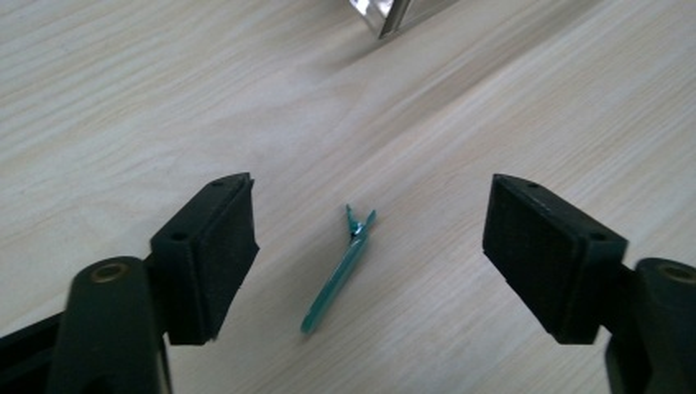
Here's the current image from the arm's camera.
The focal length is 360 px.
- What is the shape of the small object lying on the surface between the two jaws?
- It is long and thin, with a forked end resembling the letter Y.
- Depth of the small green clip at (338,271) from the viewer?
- 14.5 centimetres.
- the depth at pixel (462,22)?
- 17.9 centimetres.
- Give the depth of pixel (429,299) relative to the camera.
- 14.9 centimetres.
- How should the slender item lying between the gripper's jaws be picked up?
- Gently, across its narrow middle
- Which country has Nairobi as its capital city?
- Nairobi is the capital city of Kenya.
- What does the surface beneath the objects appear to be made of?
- Pale wood or wood-effect laminate
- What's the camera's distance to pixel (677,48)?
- 18.7 centimetres.
